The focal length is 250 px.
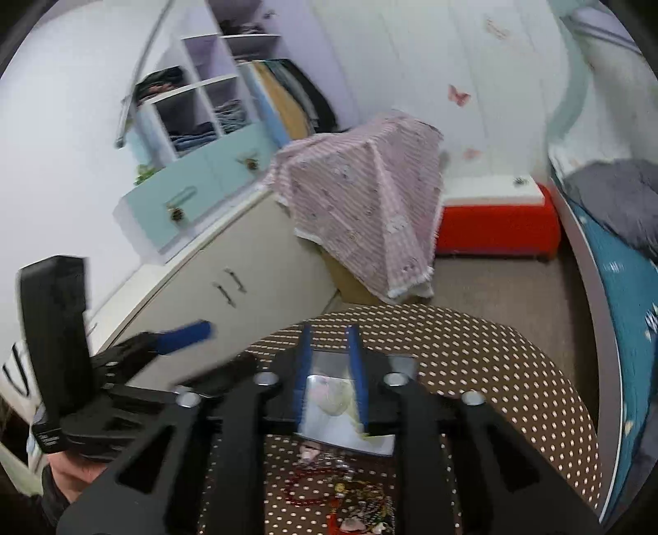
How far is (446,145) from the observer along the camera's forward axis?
122.3 cm

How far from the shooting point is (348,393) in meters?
0.20

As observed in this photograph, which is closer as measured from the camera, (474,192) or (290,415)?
(290,415)

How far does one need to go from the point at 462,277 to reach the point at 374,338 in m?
1.11

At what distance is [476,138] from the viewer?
3.611 feet

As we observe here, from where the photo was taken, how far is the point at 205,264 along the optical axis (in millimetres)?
782

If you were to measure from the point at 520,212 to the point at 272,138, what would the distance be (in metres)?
1.24

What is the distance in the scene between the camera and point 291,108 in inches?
41.40

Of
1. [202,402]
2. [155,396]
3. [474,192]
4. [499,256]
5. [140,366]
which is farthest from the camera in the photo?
[499,256]

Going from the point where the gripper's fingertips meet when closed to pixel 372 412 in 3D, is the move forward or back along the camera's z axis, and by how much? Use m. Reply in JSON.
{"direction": "back", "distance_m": 0.060}

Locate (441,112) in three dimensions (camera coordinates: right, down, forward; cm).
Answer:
(62.7, -85.5, 110.3)

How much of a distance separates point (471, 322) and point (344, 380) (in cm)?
17.4

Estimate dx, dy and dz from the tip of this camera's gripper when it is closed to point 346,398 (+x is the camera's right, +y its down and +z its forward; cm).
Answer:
(1.4, 7.3, 6.5)

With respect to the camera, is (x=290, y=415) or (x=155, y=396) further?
(x=155, y=396)

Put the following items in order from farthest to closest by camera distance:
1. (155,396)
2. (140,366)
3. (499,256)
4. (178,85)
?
1. (499,256)
2. (178,85)
3. (140,366)
4. (155,396)

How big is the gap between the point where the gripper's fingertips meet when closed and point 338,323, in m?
0.24

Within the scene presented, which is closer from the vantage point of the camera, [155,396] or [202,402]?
[202,402]

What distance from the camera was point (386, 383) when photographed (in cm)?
7.8

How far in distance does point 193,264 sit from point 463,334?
77.3 centimetres

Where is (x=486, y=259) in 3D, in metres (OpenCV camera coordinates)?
(0.891, -0.050, 1.232)

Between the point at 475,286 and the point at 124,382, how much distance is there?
1354 mm

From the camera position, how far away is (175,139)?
73.2 cm

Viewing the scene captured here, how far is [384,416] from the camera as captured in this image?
0.222ft

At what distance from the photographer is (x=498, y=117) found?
95.1 centimetres

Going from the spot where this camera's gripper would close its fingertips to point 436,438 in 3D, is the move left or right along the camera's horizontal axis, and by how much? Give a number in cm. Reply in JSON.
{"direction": "right", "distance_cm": 2.9}

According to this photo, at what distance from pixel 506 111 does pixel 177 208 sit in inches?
62.88

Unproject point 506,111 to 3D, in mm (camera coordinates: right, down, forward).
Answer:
(947, -830, 897)
